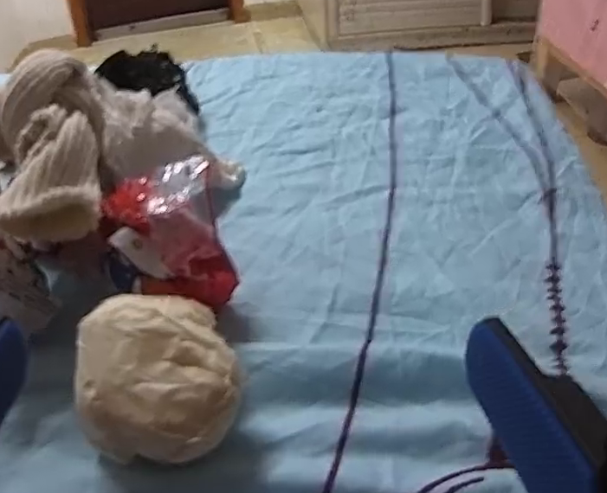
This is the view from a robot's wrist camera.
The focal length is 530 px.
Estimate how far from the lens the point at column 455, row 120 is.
It's about 306 millimeters away.

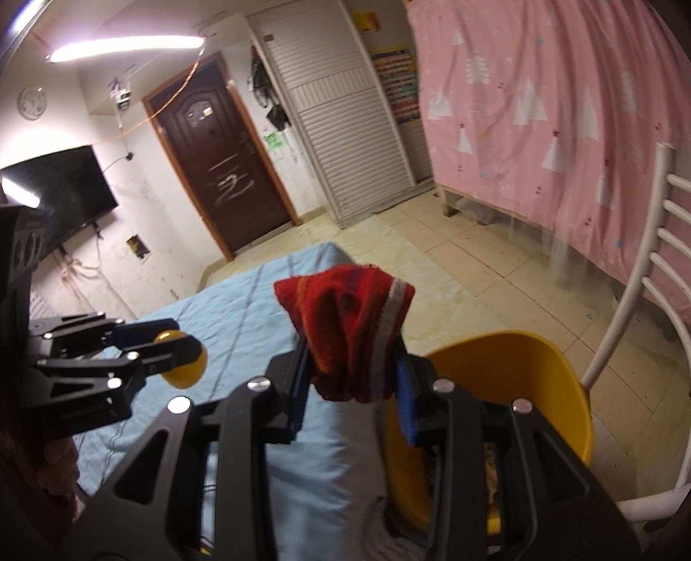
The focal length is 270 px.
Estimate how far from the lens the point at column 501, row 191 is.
It's about 1106 millimeters away.

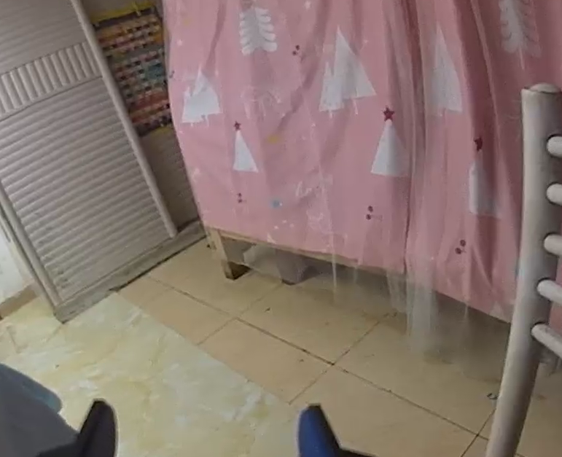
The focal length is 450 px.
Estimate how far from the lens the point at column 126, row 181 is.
It's about 2117 millimeters away.

